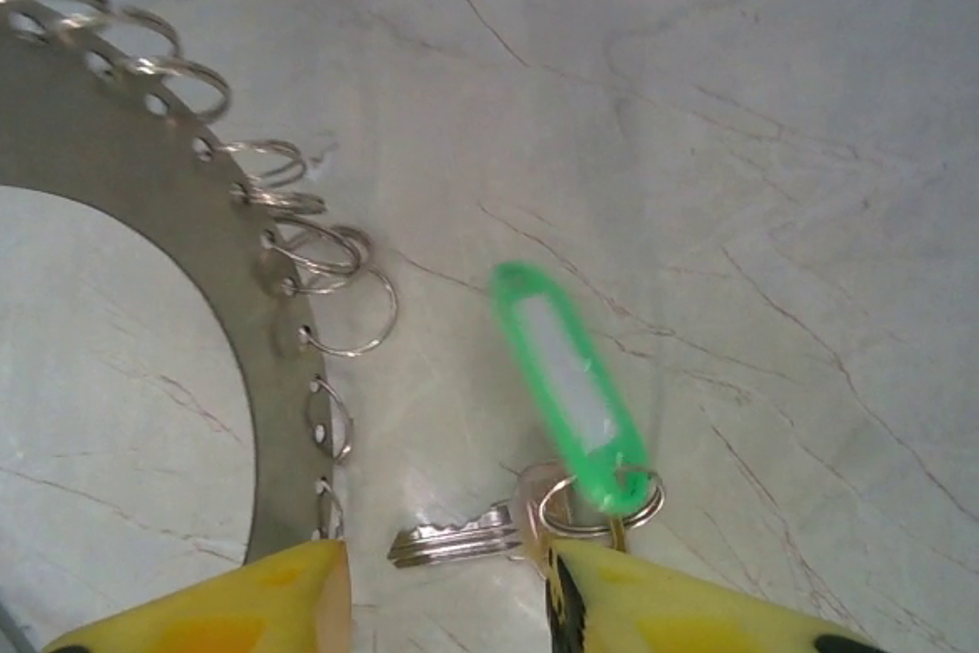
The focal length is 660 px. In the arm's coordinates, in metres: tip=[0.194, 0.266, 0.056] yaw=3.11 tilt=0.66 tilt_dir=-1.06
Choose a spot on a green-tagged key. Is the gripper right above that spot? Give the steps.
Green-tagged key: at (583, 409)
Going straight down, the gripper lands at: (530, 516)
Error right in the picture: about 0.013 m
Error up in the picture: about 0.022 m
Picture right, in the arm's axes = (cos(yaw), sin(yaw)) = (cos(3.11), sin(3.11)) = (-1.000, 0.032)
Picture up, in the arm's axes = (-sin(yaw), cos(yaw)) = (-0.032, -1.000)
Move = error right * picture right + error up * picture up = 0.013 * (-1.000, 0.032) + 0.022 * (-0.032, -1.000) = (-0.014, -0.022) m
New position = tip + move = (0.194, 0.266) + (-0.014, -0.022) = (0.180, 0.244) m
Distance to move = sqrt((-0.014)^2 + (-0.022)^2) = 0.026 m
Lined up (within 0.02 m)? 0.026 >= 0.02, so no
